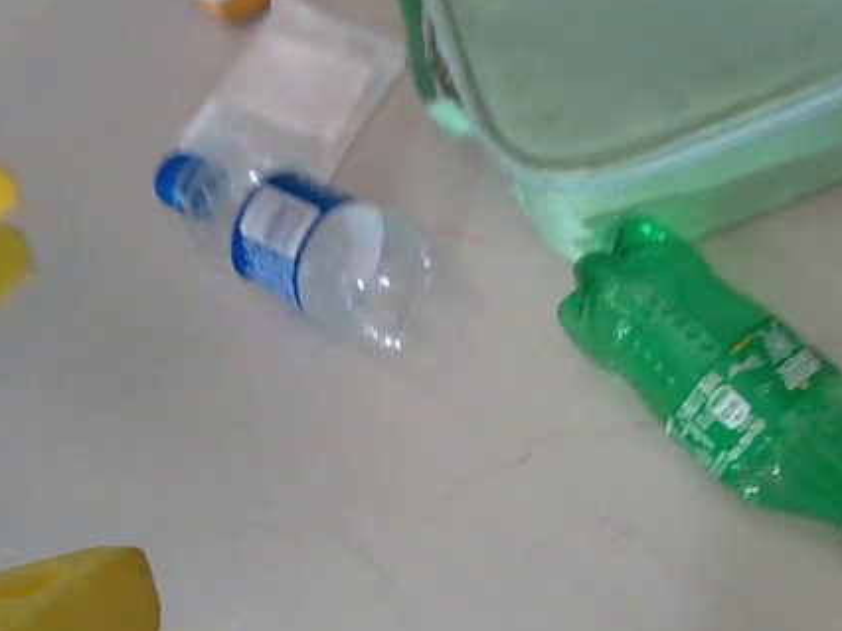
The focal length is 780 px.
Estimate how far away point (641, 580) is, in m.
0.31
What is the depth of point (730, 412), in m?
0.27
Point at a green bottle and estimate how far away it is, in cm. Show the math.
Position in the image: (740, 400)
Edges: (707, 471), (811, 344)
Span in pixels = √((811 - 707)² + (471 - 344)²) = 164 px
Physical span ≈ 5.9 cm
Depth = focal length · physical span / span in pixels = 780 · 5.9 / 164 = 28.1 cm
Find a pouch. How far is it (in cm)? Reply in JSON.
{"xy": [730, 14], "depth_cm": 28.4}
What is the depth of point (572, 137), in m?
0.28
